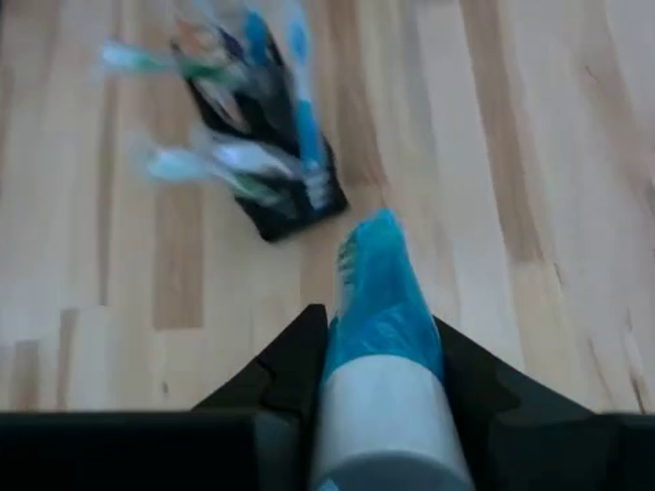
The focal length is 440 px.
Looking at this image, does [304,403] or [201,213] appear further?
[201,213]

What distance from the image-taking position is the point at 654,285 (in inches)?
14.05

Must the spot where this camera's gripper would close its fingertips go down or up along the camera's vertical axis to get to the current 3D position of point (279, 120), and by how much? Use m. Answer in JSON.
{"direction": "up", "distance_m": 0.111}

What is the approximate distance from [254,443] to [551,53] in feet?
1.572

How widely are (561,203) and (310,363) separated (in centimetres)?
37.2

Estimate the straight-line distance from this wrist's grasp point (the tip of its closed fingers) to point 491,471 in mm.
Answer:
53

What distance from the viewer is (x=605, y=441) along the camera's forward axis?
39 millimetres

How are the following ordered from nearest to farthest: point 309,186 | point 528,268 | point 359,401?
point 359,401
point 309,186
point 528,268

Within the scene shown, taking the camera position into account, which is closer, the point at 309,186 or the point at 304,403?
the point at 304,403

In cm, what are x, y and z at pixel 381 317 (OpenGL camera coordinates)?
(1.0, -1.4, -8.7)

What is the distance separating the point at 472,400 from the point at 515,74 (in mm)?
424

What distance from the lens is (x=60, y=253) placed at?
0.410m

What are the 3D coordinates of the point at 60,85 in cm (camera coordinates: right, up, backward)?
(-28.0, 16.8, -45.7)

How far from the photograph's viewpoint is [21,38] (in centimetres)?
47.6

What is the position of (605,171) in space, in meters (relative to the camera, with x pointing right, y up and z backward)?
(0.240, 0.064, -0.383)

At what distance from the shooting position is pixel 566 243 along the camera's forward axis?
0.371 meters

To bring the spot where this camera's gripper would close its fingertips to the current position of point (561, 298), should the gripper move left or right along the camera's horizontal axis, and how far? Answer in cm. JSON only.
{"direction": "right", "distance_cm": 18.2}

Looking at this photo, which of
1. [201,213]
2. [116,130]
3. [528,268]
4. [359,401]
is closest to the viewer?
[359,401]

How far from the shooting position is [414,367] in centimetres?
7.4

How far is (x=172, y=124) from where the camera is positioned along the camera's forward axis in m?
0.434

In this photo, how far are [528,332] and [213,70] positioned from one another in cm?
32.2

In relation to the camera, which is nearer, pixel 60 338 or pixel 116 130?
pixel 60 338

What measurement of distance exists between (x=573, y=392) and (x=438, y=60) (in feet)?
1.031

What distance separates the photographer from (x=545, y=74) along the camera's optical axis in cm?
41.1

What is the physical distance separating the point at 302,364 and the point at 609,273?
1.225 ft

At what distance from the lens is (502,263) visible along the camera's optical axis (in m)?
0.372

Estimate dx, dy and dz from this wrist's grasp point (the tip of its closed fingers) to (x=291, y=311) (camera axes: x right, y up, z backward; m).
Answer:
(-0.040, -0.038, -0.269)
